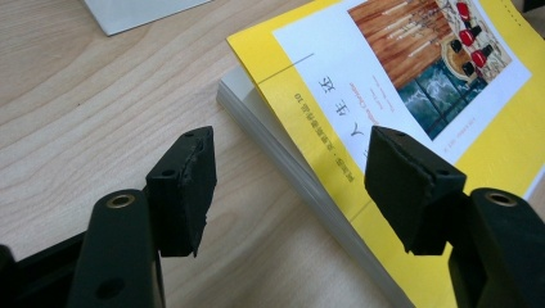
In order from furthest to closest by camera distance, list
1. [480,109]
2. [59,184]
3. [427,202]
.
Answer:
[480,109], [59,184], [427,202]

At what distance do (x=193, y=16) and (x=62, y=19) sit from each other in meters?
0.072

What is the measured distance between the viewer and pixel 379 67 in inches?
5.95

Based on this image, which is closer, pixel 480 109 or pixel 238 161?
pixel 238 161

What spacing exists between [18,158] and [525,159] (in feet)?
0.901

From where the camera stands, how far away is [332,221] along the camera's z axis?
0.427 feet

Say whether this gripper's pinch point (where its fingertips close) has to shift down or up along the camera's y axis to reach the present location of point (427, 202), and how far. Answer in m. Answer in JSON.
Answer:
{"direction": "down", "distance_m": 0.017}

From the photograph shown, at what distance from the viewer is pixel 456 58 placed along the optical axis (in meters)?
0.179

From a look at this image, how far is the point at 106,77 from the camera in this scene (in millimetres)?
145

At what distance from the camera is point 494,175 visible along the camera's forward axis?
0.163 metres

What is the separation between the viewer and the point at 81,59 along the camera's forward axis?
0.146 m

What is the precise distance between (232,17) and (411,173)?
0.507 ft

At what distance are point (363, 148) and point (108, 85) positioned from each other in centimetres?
13.3

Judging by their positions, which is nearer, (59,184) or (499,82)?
(59,184)

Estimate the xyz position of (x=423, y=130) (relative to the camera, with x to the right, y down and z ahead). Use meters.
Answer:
(0.083, -0.013, 0.153)

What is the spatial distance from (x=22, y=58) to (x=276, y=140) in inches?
5.33

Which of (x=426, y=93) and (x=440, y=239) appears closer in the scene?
(x=440, y=239)

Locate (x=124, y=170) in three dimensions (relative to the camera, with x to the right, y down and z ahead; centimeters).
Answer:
(-6.8, 0.7, 12.8)

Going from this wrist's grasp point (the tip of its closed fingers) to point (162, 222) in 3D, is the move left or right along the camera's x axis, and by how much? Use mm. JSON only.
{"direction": "left", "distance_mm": 34}

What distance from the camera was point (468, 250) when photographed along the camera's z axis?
68 mm

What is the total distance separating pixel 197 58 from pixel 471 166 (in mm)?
170

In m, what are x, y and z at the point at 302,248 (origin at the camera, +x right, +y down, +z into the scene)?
(0.014, 0.044, 0.129)

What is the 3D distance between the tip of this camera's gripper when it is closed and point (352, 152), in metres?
0.041

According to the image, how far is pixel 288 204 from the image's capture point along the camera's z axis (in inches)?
5.40

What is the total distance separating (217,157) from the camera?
14.0cm

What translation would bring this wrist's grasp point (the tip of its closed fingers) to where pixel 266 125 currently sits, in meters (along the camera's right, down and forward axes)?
(-0.008, -0.009, 0.025)

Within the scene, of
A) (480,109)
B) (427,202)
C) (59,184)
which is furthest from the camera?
(480,109)
